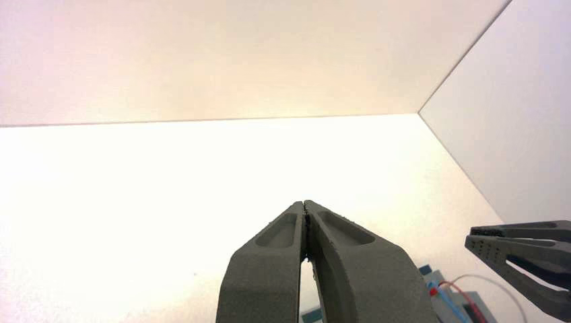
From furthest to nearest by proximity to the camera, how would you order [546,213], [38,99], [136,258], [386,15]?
[546,213]
[386,15]
[38,99]
[136,258]

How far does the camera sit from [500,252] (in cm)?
23.9

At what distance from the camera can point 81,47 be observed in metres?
0.372

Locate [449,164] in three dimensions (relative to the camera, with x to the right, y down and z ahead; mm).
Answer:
(389, 1, 686)

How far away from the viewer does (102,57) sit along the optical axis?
0.391 meters

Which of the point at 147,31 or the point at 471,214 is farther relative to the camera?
the point at 471,214

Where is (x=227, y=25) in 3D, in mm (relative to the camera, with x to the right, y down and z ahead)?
(-81, -197, 414)

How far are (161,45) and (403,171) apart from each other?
51.1 cm

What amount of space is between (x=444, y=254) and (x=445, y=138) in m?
0.320

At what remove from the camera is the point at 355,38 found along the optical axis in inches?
20.04

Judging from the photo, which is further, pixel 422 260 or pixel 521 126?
pixel 521 126

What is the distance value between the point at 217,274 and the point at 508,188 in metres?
0.603

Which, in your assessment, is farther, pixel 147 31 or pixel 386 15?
pixel 386 15

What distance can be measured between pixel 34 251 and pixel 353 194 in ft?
1.546

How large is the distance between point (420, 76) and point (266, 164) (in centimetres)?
41.4

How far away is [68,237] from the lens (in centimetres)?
36.0

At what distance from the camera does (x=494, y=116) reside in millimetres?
608

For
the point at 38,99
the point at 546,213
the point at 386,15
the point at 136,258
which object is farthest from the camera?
the point at 546,213

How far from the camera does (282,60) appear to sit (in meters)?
0.493

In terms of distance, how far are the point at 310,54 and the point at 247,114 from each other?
0.161m

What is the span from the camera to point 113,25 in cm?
36.4

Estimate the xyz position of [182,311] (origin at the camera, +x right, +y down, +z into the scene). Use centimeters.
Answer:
(-12.2, 17.7, 34.8)

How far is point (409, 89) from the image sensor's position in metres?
0.678
